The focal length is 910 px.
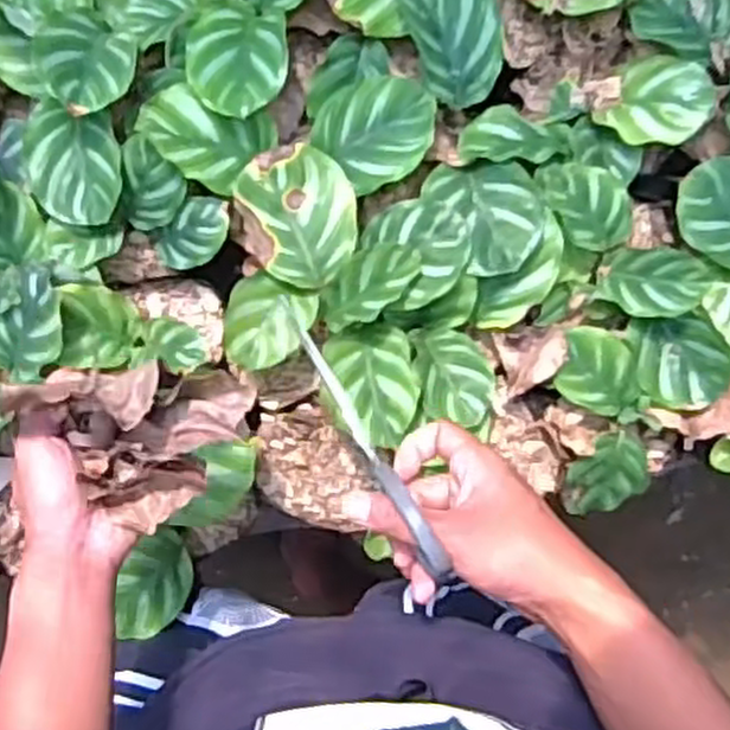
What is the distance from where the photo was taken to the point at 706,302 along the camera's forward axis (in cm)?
76.2

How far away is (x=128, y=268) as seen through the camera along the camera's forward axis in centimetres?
74.2

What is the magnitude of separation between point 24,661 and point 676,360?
537mm

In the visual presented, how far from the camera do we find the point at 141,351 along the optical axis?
2.372 ft

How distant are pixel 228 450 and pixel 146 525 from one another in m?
0.163

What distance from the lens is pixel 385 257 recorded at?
0.725m

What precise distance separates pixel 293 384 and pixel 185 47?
10.75 inches

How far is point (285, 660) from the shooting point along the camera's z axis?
1.786 ft

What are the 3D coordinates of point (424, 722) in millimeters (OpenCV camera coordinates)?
(27, 169, 425)

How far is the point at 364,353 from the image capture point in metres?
0.729

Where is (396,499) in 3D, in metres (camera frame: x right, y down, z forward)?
(0.015, 0.077, 0.518)

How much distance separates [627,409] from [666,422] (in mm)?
31

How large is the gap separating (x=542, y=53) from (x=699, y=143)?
0.141 meters

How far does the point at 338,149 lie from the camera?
73.7cm

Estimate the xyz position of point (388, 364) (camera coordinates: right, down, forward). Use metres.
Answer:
(0.013, 0.002, 0.720)

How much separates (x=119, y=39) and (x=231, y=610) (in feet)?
1.466

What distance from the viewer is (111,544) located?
0.510 metres

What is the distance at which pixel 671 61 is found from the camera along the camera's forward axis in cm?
74.2
